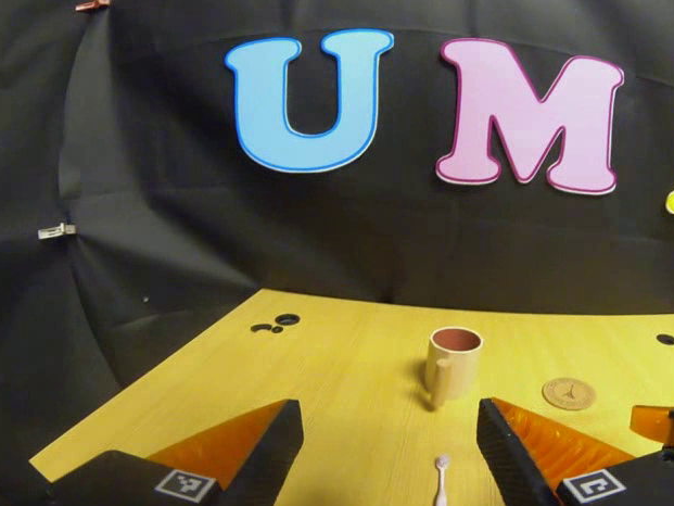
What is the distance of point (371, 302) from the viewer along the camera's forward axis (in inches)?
31.42

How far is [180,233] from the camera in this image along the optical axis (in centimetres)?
76.0

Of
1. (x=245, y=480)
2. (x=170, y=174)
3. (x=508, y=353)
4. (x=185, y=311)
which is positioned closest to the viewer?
(x=245, y=480)

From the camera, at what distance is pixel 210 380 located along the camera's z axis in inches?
20.15

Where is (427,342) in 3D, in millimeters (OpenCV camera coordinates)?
(166, 193, 620)

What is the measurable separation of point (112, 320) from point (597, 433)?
97.0 cm

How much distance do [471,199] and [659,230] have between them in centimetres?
44.4

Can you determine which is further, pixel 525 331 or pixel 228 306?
pixel 228 306

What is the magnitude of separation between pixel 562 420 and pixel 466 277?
0.388 meters

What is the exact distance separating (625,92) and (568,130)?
0.168 meters

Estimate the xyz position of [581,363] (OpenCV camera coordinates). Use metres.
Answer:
(0.434, 0.233, 0.488)

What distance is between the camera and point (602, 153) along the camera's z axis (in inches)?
18.93

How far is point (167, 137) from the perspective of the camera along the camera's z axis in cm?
68.0

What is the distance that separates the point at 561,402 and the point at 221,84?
0.889m

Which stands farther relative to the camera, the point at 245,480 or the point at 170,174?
the point at 170,174

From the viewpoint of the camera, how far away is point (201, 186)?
711 millimetres

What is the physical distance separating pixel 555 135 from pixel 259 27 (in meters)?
0.618

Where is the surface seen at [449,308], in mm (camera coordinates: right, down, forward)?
(249, 143, 735)

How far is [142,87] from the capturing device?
0.640 meters

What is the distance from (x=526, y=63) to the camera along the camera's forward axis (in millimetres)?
461

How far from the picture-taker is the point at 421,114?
556 millimetres

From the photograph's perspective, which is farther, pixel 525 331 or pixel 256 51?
pixel 525 331

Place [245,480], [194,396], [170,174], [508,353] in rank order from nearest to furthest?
[245,480], [194,396], [508,353], [170,174]
